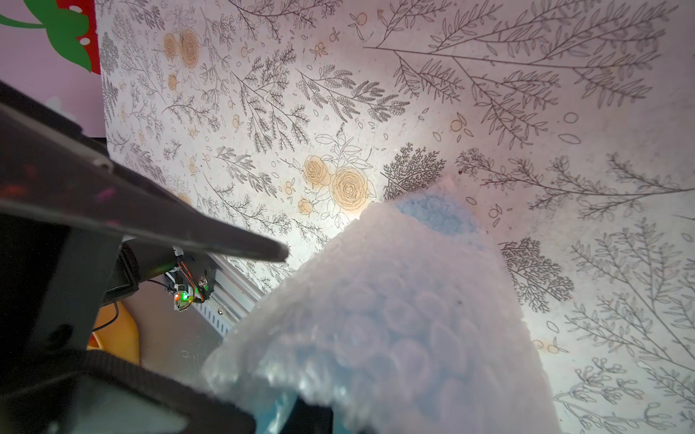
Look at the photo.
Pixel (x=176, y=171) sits 371mm from the camera.
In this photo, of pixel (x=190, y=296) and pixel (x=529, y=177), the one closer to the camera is pixel (x=529, y=177).
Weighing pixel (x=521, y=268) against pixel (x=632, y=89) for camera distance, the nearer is pixel (x=632, y=89).
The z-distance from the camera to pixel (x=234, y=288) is 360mm.
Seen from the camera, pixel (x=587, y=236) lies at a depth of 154mm.
